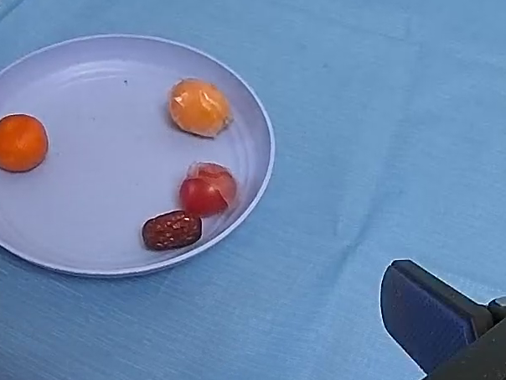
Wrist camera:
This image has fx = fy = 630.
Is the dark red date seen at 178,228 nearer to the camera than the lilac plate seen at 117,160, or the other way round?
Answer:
The dark red date.
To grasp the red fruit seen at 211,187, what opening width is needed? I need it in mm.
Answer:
32 millimeters.
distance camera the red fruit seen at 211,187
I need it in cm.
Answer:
35.5 centimeters.
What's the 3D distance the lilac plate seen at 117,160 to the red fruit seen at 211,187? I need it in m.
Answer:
0.072 meters.
